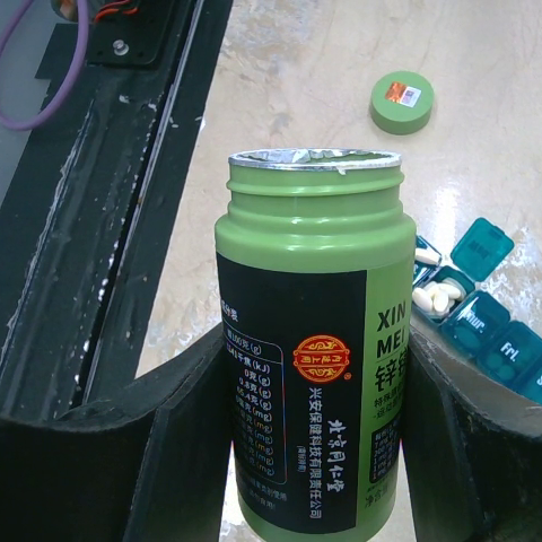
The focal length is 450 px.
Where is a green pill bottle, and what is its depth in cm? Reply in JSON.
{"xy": [316, 236], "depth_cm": 9.0}
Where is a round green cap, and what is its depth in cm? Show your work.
Position in the image: (401, 101)
Endpoints: (370, 102), (433, 102)
Size in the image = 433 - 370 = 63 px
Physical size ≈ 4.8 cm
Depth = focal length * physical size / size in the image = 450 * 4.8 / 63 = 34.3 cm
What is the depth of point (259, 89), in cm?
38.7
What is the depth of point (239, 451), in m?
0.117
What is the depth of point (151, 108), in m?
0.388
